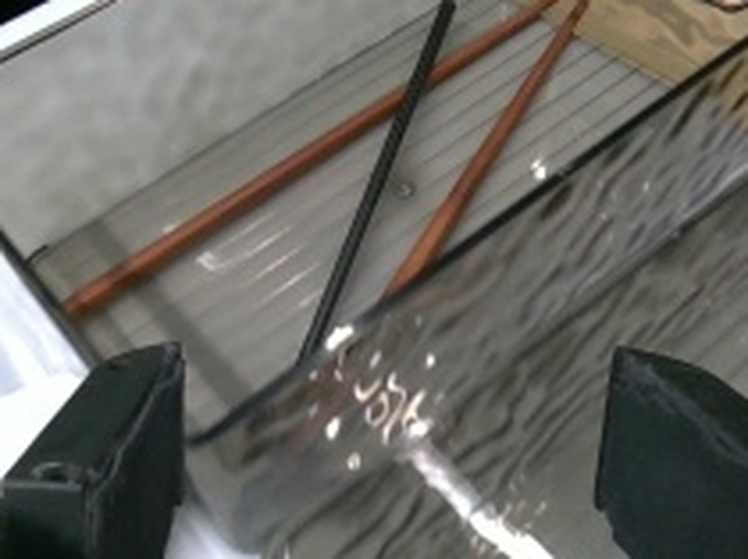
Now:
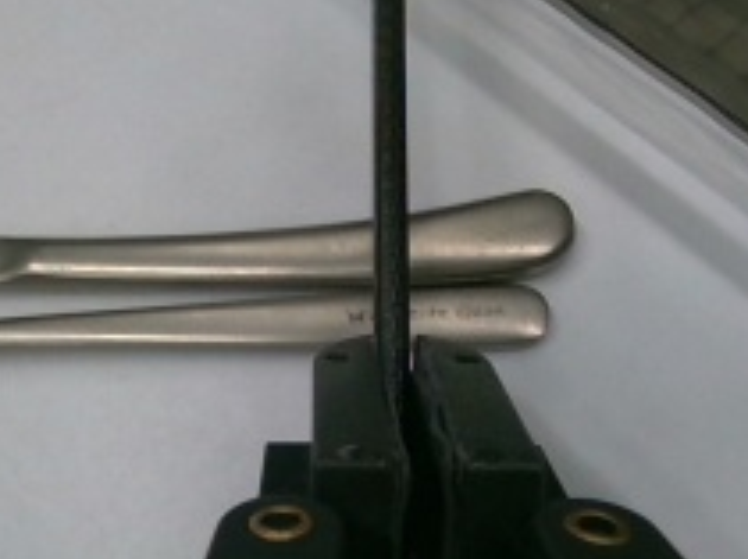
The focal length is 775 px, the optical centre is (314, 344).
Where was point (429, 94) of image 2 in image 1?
out of view
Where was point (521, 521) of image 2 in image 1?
on the gripper
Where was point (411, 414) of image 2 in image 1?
on the gripper
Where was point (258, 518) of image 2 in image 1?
on the gripper
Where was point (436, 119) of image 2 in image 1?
out of view
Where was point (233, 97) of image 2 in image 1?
out of view
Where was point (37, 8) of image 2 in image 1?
out of view
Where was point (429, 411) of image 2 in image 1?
on the gripper
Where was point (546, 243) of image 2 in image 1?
out of view
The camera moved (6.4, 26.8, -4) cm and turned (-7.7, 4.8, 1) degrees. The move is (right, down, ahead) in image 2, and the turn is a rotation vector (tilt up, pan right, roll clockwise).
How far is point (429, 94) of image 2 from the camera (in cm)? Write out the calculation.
Match in image 1: out of view, so can't triangulate
Estimated depth ≈ 17.3 cm
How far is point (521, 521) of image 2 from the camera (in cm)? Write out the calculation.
Match in image 1: it moves with the camera, so can't triangulate
Estimated depth ≈ 7.5 cm
